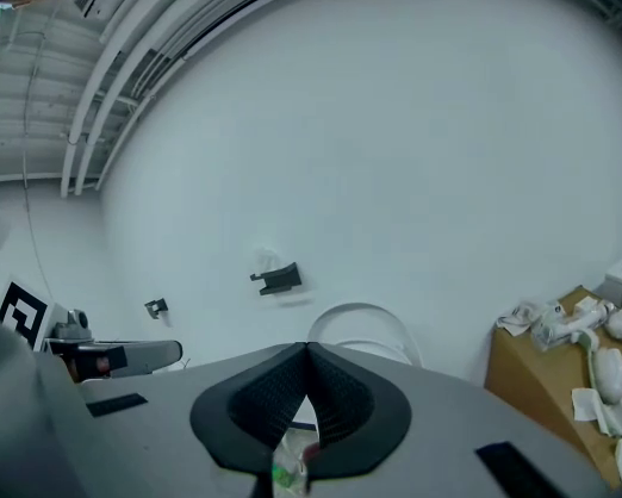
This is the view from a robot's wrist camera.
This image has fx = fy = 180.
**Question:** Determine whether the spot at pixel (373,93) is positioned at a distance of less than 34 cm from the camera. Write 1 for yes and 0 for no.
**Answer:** 0

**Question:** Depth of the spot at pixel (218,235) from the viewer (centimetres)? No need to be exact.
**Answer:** I'd estimate 79 cm.

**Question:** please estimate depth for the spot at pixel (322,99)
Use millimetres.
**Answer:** Close to 551 mm.

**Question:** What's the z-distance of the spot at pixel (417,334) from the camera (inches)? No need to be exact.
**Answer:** 23 in or so.

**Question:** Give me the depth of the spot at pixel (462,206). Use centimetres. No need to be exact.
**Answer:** Roughly 48 cm.

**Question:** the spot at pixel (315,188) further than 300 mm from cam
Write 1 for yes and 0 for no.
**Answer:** 1

